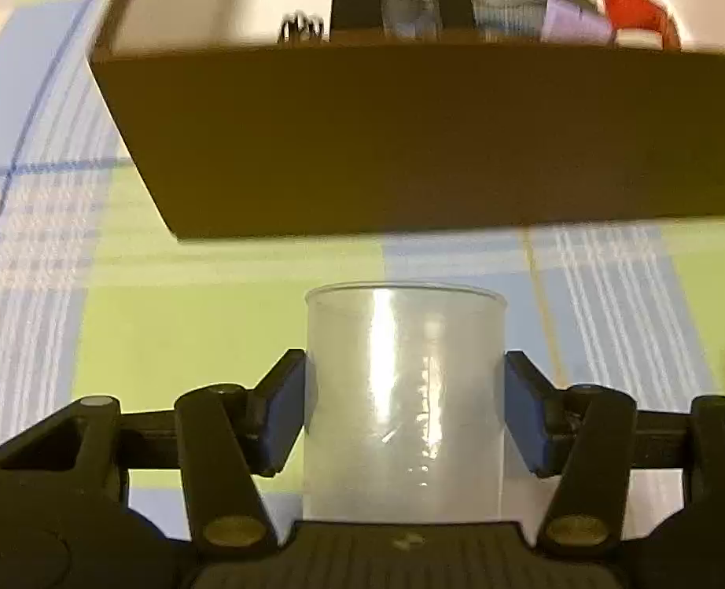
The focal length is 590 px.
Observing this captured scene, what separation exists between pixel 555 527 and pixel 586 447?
20 mm

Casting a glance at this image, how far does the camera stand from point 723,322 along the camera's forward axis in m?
0.25

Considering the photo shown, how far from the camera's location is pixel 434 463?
12.6 centimetres

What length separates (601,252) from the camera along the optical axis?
0.874 feet

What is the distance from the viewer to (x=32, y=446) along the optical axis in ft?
0.26

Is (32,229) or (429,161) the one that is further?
(32,229)

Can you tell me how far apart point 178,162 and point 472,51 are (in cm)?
12.0

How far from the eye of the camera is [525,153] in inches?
8.68

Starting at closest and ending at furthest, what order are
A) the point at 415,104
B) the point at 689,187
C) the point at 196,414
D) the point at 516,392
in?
the point at 196,414 → the point at 516,392 → the point at 415,104 → the point at 689,187

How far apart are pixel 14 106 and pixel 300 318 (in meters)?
0.24

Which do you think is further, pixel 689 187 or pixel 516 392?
pixel 689 187

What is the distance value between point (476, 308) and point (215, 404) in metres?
0.06

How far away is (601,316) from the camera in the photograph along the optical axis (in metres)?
0.25

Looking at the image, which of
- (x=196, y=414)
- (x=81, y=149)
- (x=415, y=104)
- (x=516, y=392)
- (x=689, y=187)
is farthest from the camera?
(x=81, y=149)

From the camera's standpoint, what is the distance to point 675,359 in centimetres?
24.0

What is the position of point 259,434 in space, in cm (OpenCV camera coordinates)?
(-1.8, 2.5, 10.0)

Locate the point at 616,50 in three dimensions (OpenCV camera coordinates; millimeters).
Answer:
(84, -80, 170)

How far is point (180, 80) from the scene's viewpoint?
0.18 meters

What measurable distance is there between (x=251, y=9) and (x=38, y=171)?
0.17m

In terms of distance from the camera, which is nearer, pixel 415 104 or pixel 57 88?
pixel 415 104

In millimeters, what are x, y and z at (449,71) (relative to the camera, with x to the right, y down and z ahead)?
(28, -72, 180)

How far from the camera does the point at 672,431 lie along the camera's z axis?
87mm

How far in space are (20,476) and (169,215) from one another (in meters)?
0.20
